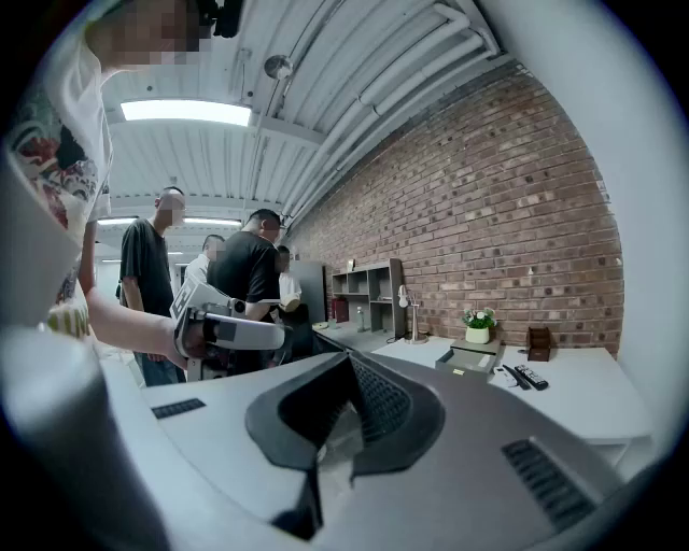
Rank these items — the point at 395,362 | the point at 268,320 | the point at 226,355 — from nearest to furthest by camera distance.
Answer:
the point at 395,362 < the point at 226,355 < the point at 268,320

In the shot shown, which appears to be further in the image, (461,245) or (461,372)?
(461,245)

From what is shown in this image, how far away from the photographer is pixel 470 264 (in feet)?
2.784

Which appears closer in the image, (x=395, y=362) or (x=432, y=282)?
(x=395, y=362)

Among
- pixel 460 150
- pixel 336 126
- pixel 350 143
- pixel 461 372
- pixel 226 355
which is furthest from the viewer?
pixel 350 143

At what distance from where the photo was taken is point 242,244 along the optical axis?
655mm

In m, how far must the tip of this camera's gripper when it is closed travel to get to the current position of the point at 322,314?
2.045

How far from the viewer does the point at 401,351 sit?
0.867 metres

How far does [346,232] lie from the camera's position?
1928 millimetres

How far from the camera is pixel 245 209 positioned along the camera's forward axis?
9.311 ft

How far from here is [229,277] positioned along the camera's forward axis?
0.609 m

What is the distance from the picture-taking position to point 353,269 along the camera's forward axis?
5.519ft

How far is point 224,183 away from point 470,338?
3.807 meters

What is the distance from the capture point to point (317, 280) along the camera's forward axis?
2.169 metres

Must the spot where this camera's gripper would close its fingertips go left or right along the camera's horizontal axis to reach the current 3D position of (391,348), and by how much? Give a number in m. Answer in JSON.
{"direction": "right", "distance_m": 0.270}

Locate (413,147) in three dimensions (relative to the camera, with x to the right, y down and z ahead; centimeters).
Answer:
(56.3, -107.4, 113.6)

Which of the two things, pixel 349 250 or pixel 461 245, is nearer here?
pixel 461 245

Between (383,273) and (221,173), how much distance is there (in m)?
2.987

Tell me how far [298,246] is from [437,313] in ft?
9.560

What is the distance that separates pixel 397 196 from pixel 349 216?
2.314 feet

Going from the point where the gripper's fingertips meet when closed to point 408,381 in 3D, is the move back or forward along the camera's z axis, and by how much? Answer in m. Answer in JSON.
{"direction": "back", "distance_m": 0.037}

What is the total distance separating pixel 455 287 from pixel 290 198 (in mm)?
2542

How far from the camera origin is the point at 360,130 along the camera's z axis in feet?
4.178

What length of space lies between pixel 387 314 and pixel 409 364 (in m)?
1.326

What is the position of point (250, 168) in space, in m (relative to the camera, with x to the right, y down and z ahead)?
(-1.509, -1.646, 2.071)

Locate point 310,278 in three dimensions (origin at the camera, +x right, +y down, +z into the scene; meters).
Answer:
(-0.487, 0.051, 2.133)

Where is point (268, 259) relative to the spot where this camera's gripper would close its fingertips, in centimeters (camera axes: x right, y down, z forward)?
(-32.3, -11.4, 54.0)
